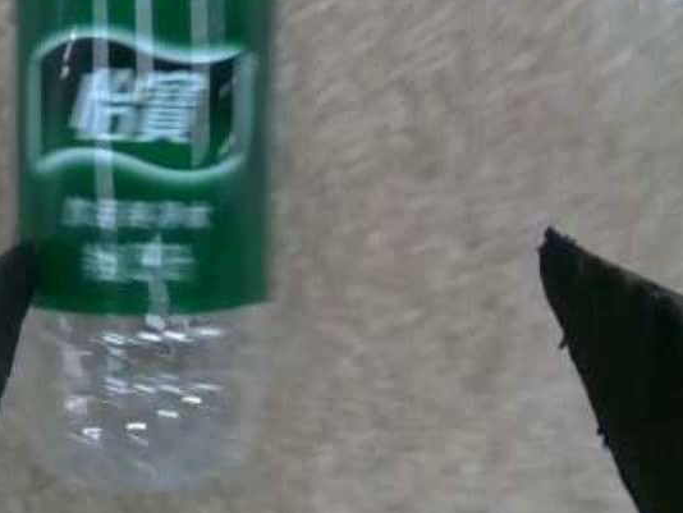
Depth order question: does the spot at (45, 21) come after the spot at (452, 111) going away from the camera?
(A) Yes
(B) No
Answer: B
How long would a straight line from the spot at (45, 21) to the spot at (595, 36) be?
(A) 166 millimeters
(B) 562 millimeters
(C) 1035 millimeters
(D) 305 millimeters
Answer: A
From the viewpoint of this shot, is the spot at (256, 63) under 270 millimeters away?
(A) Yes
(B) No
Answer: A
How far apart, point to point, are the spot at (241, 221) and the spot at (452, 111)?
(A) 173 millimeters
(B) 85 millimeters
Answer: B
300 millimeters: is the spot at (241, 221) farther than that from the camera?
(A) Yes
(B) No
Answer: B
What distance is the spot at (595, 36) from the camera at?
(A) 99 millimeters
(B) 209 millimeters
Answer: B
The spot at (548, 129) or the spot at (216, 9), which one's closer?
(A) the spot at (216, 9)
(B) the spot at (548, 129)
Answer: A
